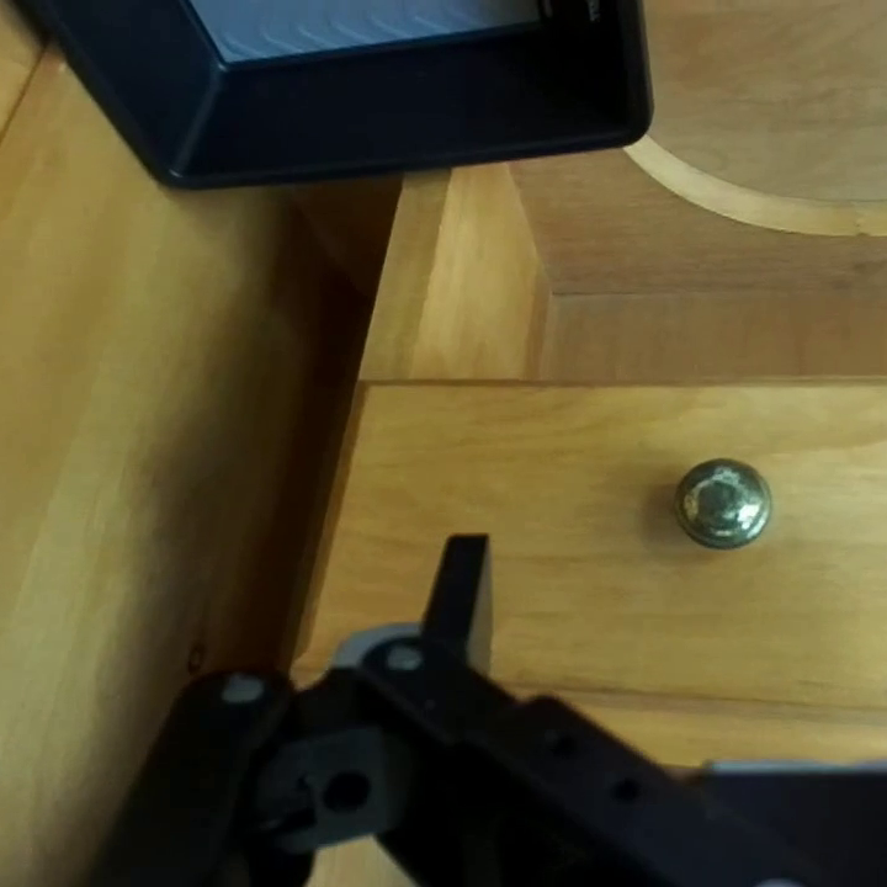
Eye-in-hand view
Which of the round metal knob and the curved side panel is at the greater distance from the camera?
curved side panel
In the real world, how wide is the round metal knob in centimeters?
2.2
